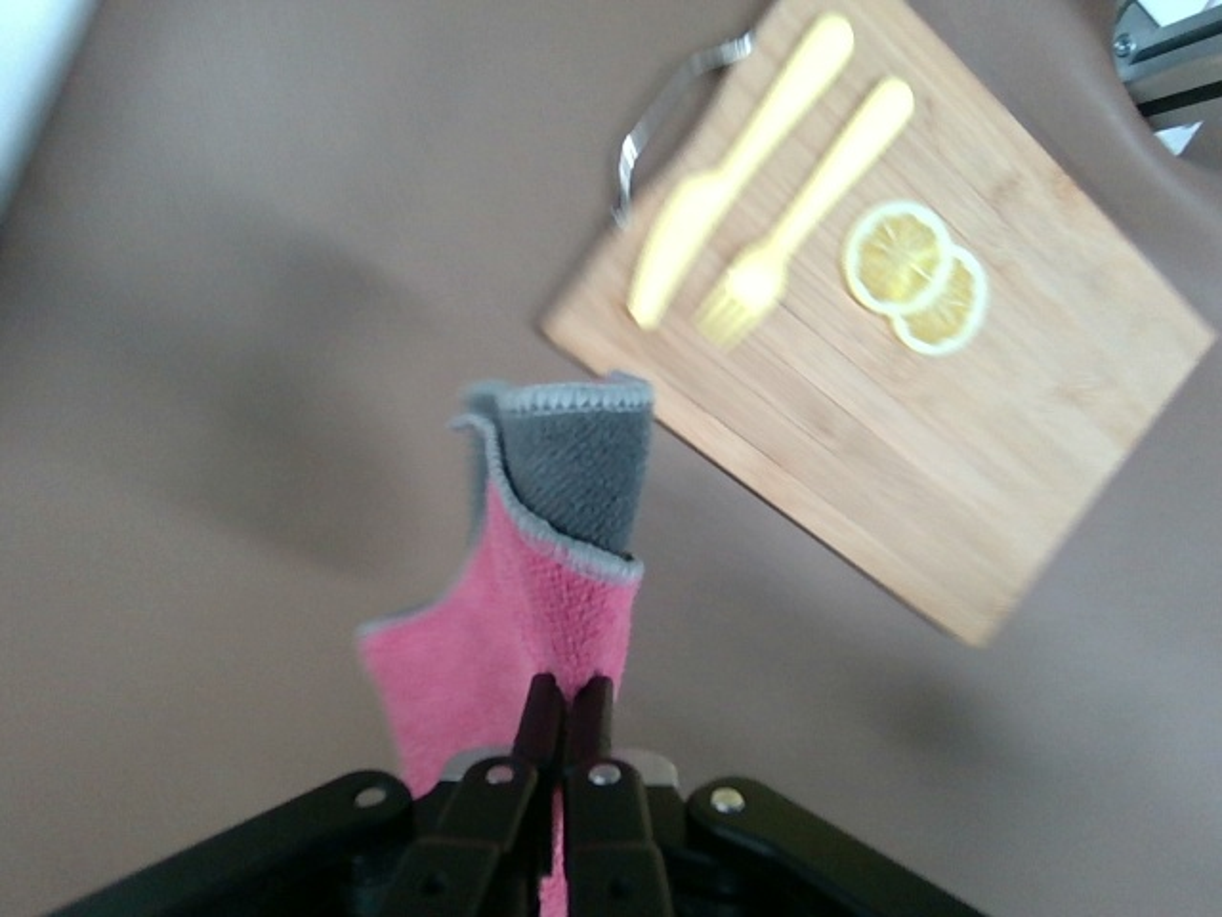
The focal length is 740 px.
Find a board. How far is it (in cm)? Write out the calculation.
Position in the image: (955, 383)
Edge pixels: (756, 489), (1025, 129)
Size in the image = √((1025 − 756)² + (489 − 129)²) = 449 px
Actual size ≈ 24.0 cm
Distance = focal length × actual size / size in the image = 740 × 24.0 / 449 = 39.6 cm
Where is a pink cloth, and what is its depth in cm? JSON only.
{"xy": [499, 640], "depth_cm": 17.7}
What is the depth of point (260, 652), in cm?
37.8
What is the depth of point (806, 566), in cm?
43.3
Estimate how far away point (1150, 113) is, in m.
0.404
